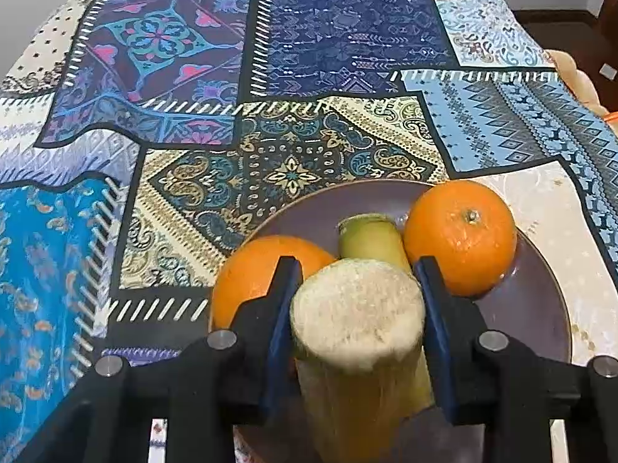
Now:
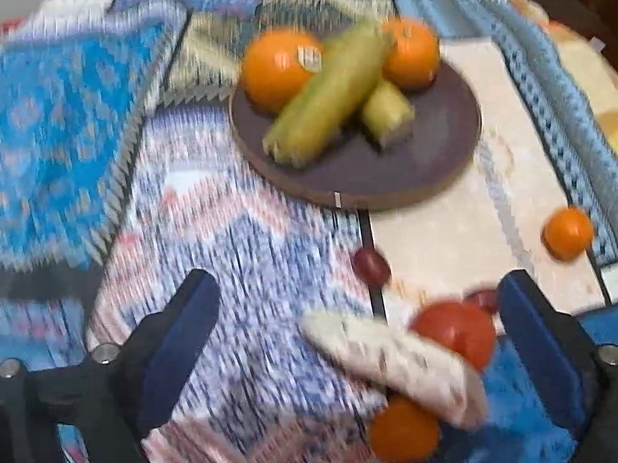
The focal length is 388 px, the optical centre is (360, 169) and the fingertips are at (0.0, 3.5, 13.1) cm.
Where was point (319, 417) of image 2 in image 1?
out of view
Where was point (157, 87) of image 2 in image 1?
[106, 286]
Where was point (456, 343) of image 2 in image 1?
out of view
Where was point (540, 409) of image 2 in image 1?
out of view
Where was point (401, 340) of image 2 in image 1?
out of view
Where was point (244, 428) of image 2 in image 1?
out of view
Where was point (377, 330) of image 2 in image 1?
out of view
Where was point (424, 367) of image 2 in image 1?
out of view
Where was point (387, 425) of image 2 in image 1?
out of view
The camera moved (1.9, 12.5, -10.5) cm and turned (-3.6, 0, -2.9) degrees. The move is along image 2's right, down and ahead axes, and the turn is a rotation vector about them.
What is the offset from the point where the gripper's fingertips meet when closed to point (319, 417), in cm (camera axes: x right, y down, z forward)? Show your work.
Match in image 1: out of view, so can't triangulate
Depth by eye: about 16.3 cm
Right of the camera: about -2.0 cm
Down from the camera: about 12.3 cm
From the fingertips = (right, down, depth) - fingertips = (-2.0, 12.3, 16.3) - (0.0, 3.5, 13.1) = (-2.0, 8.8, 3.2) cm
Between the fingers? no
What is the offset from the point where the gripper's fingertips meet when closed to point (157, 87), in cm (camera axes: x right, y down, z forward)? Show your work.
Match in image 1: (106, 286)
Lens distortion: too large to triangulate
Depth by eye: about 30.0 cm
Right of the camera: about -17.7 cm
Down from the camera: about -7.2 cm
From the fingertips = (right, down, depth) - fingertips = (-17.7, -7.2, 30.0) - (0.0, 3.5, 13.1) = (-17.7, -10.7, 16.9) cm
Between the fingers? no
